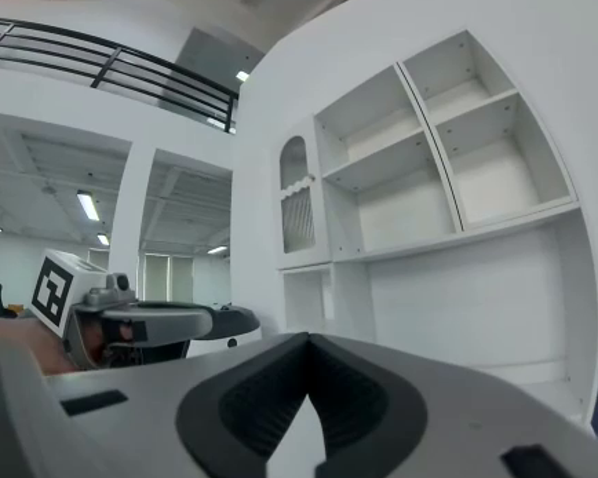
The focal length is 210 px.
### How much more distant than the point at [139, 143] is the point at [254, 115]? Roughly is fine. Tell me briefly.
17 inches more distance.

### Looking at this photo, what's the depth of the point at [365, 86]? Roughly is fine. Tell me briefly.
The camera is 27 inches from the point at [365, 86].

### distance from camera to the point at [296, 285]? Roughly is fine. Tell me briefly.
Somewhere near 37 inches.

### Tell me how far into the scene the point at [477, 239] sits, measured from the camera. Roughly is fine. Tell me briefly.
That's 19 inches.

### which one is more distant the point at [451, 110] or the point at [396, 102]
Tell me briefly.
The point at [396, 102], it's more distant.

